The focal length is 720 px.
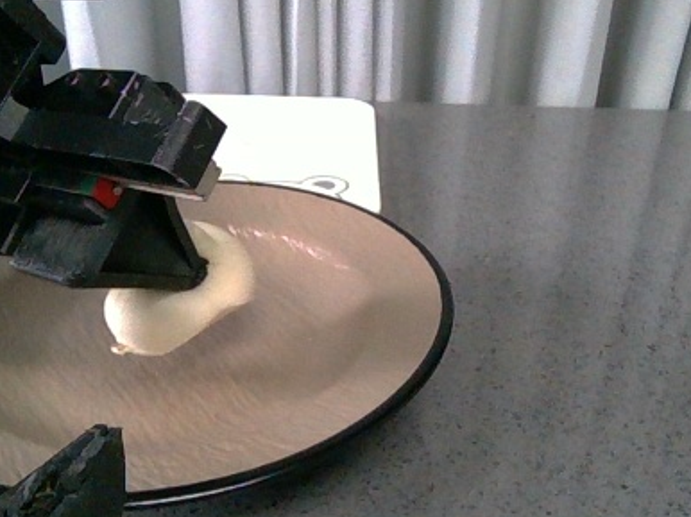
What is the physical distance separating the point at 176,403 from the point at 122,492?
0.572 feet

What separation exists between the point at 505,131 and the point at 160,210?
45.1cm

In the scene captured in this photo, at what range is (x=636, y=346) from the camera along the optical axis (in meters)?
0.342

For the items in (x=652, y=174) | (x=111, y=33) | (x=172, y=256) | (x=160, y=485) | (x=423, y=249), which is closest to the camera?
(x=160, y=485)

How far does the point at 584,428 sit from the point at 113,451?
0.773 ft

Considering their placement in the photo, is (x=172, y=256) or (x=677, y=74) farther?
(x=677, y=74)

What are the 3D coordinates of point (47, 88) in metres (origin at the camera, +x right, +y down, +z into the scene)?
(-0.087, -0.049, 0.208)

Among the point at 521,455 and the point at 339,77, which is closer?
the point at 521,455

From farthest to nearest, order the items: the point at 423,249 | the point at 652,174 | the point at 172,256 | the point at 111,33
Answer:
the point at 111,33
the point at 652,174
the point at 423,249
the point at 172,256

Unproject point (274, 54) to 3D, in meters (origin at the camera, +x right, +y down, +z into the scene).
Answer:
(-0.067, -0.193, 0.683)

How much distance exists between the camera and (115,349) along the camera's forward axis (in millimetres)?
291

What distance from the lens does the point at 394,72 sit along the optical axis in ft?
2.292

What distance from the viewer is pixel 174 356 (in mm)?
296

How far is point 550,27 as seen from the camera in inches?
27.39

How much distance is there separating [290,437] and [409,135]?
0.445 metres

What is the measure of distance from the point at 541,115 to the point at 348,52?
193mm

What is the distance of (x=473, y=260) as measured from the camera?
0.418 m

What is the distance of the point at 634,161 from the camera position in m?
0.577

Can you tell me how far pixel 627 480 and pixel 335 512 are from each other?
11.0cm

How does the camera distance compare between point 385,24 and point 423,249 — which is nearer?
point 423,249

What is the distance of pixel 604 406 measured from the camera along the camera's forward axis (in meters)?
0.300

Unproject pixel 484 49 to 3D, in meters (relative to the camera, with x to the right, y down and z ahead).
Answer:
(0.132, -0.200, 0.690)

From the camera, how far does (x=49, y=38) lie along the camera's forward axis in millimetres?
196
